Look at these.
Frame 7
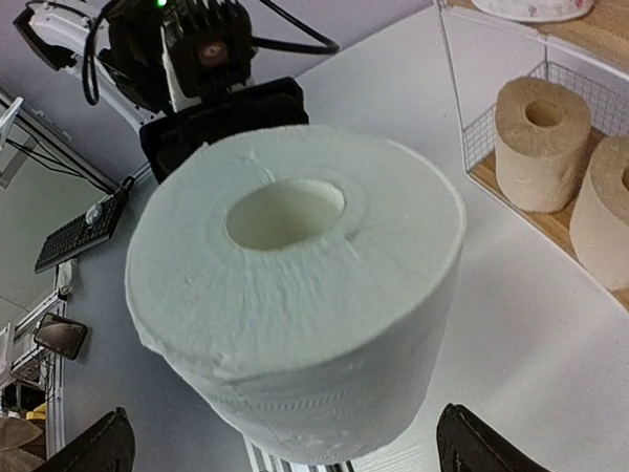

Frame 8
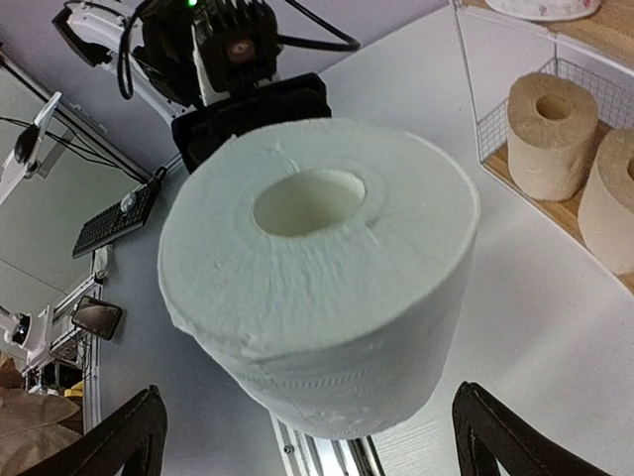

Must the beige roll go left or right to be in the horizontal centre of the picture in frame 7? Left.
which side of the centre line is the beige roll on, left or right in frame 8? Right.
